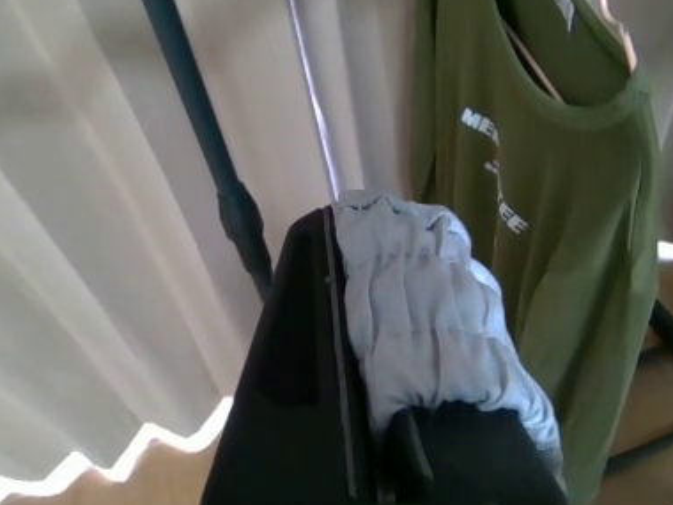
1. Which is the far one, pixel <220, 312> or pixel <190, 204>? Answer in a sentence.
For pixel <220, 312> versus pixel <190, 204>, the deeper object is pixel <220, 312>.
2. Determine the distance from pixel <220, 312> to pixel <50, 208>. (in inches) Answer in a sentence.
As the crow flies, pixel <220, 312> to pixel <50, 208> is 12.8 inches.
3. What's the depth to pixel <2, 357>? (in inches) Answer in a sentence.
The z-distance from the camera to pixel <2, 357> is 32.7 inches.
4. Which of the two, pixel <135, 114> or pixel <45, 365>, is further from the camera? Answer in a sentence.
Between pixel <135, 114> and pixel <45, 365>, the one lying at greater depth is pixel <45, 365>.
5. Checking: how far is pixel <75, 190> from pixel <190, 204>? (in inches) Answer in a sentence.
In the real scene, pixel <75, 190> and pixel <190, 204> are separated by 5.7 inches, point to point.
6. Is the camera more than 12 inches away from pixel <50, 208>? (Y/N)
Y
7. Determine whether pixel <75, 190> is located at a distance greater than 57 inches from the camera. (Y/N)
N
